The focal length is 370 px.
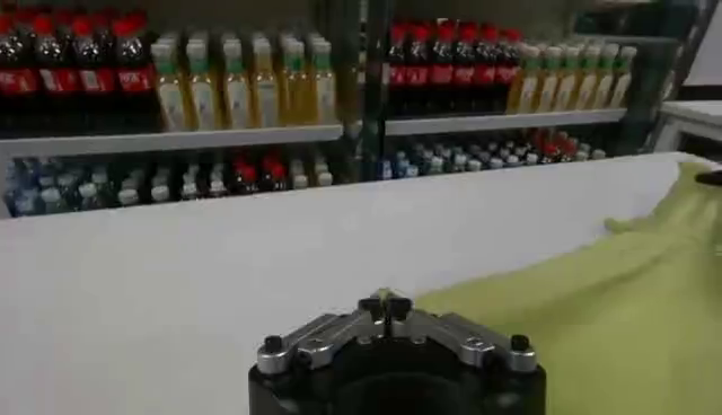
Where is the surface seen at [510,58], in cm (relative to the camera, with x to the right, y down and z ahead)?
(43.4, -45.2, 108.3)

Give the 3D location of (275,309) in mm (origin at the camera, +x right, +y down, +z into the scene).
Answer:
(-70, 79, 303)

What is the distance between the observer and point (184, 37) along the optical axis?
0.938 m

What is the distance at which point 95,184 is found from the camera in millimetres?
921

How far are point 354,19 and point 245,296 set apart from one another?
73.2 centimetres

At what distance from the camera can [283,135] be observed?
0.955m

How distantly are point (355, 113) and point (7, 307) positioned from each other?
0.760 metres

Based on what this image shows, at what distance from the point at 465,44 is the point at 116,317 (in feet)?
3.437

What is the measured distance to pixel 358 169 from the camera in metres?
0.991

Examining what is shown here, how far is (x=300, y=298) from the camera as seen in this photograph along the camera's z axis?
1.033 feet

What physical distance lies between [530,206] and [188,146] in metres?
0.781

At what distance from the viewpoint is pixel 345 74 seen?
928 mm

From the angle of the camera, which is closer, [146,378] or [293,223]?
[146,378]

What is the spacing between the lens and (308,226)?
0.416 metres

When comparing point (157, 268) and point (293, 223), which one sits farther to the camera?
point (293, 223)

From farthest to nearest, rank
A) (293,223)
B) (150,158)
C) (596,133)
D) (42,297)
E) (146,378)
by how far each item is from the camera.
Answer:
(596,133), (150,158), (293,223), (42,297), (146,378)

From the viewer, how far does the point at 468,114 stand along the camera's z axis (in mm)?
1114

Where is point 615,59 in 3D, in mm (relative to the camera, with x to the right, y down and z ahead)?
(821, -497, 1195)

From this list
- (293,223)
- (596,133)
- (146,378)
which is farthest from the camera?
(596,133)

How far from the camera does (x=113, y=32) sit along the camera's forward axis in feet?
2.642

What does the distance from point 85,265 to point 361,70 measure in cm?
69.9

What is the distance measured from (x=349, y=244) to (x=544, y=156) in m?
1.120

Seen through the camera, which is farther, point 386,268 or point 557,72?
point 557,72
